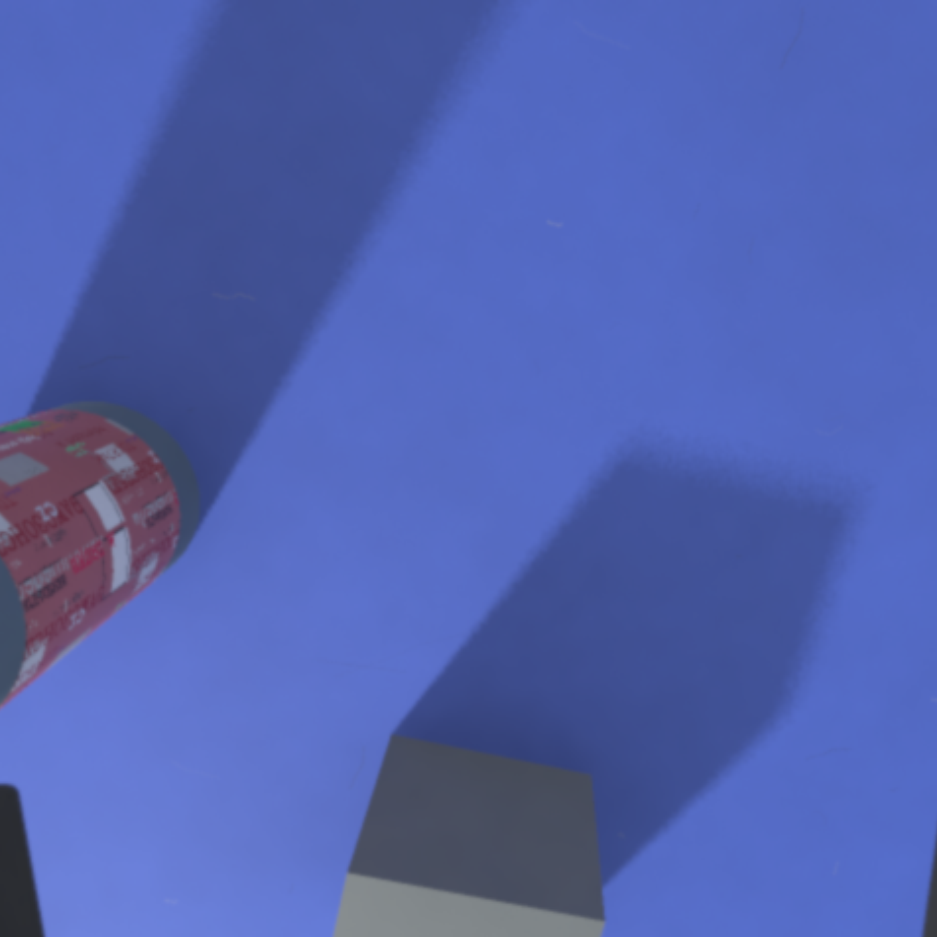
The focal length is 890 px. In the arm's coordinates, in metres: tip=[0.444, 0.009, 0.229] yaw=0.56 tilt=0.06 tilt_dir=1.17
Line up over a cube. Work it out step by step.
Cube: pixel (473, 853)
Spot straight below the gripper: (520, 476)
Error right in the image: about -0.011 m
Error up in the image: about -0.090 m
Image right, in the arm's axes = (cos(yaw), sin(yaw)) = (cos(0.56), sin(0.56)) = (0.847, 0.531)
Image up, in the arm's axes = (-sin(yaw), cos(yaw)) = (-0.531, 0.847)
Move = error right * image right + error up * image up = -0.011 * (0.847, 0.531) + (-0.090) * (-0.531, 0.847) = (0.038, -0.082) m
Goal = tip + move = (0.444, 0.009) + (0.038, -0.082) = (0.482, -0.073) m
Length of the move = sqrt(0.038^2 + (-0.082)^2) = 0.090 m
Already lined up (within 0.02 m)? 0.090 >= 0.02, so no
